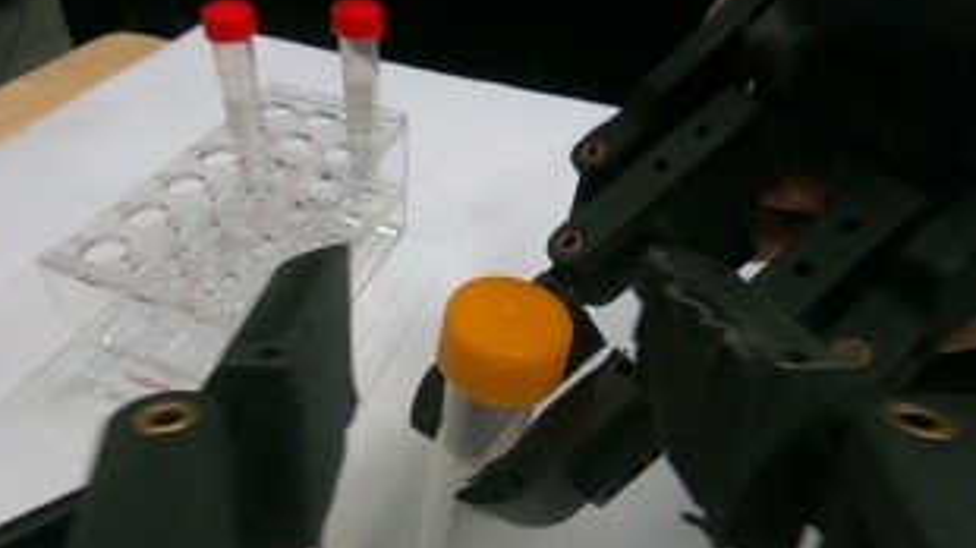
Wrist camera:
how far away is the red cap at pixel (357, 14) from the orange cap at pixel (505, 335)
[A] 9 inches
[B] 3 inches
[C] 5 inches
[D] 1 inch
[A] 9 inches

